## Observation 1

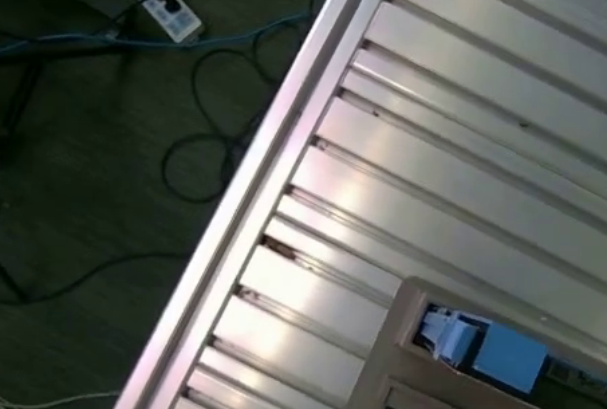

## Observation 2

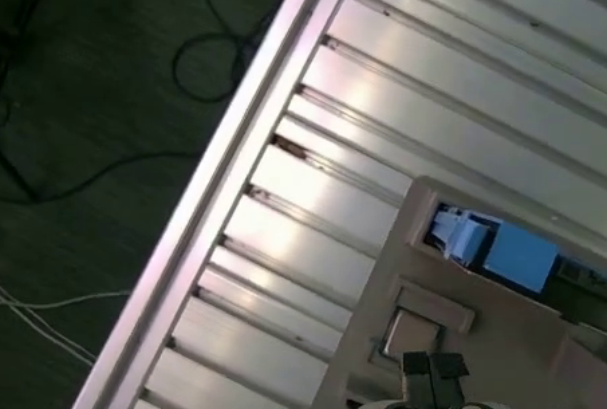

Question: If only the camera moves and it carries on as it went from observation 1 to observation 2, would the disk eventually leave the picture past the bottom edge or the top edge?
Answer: The top edge.

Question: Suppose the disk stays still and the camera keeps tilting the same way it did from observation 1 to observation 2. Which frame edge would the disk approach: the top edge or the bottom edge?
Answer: The top edge.

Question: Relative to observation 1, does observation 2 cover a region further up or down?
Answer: Down.

